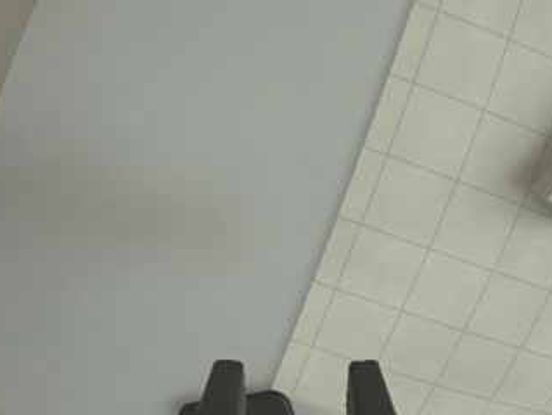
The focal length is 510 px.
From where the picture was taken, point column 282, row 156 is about 10 in away.
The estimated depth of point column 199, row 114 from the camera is 10 in.
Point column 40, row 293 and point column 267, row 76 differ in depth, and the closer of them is point column 267, row 76.
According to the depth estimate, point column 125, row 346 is 12 in from the camera.
